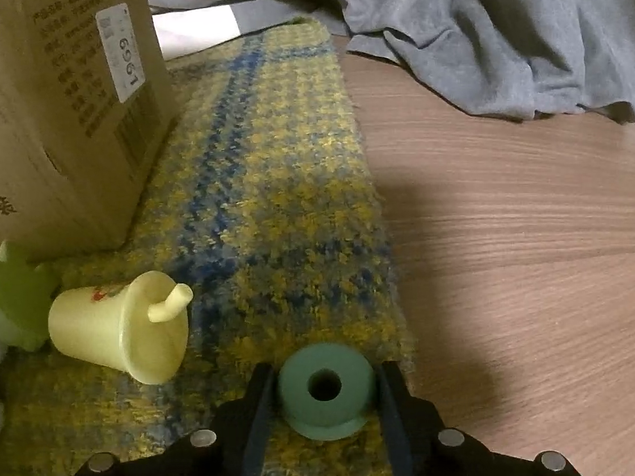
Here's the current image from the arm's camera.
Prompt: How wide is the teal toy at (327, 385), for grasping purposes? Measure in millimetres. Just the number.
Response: 32

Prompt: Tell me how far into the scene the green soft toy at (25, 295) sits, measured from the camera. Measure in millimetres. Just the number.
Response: 124

